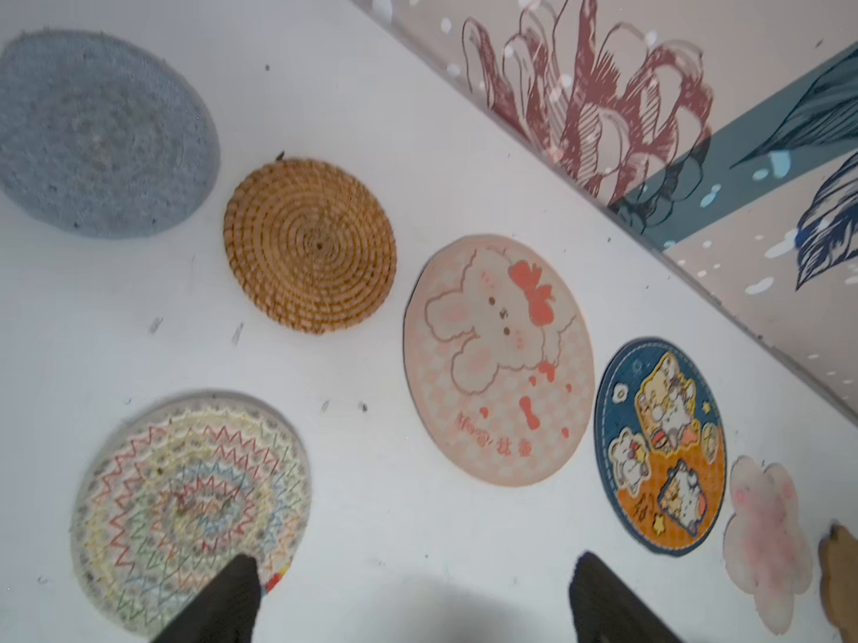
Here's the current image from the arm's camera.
Under 9cm from my fingertips to the straw coaster seen at (310,239)?
Answer: no
